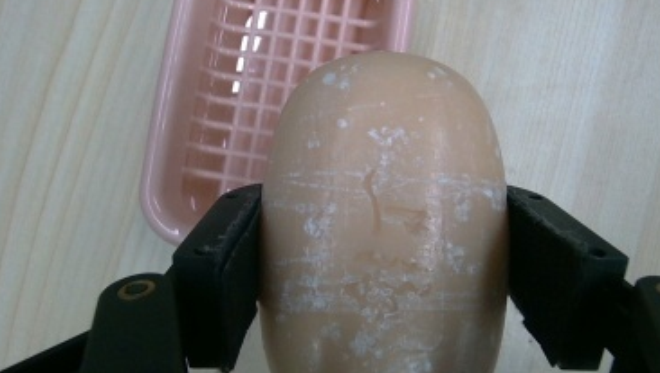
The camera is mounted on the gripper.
Could you estimate how far the smooth peach oval soap bar near (383, 233) is from the camera in mm?
73 millimeters
Estimate how far from the lens the pink plastic grid soap dish near (224, 89) is. In mm, please.
155 millimeters
Compute the depth of the spot at pixel (336, 85) in camera coordinates. In mm, please.
82 millimeters
How much is the distance from the pink plastic grid soap dish near (224, 89) to the spot at pixel (8, 282) in mm?
129 millimeters
Need the closer of the spot at pixel (332, 262) and the spot at pixel (505, 38) to the camera.
the spot at pixel (332, 262)
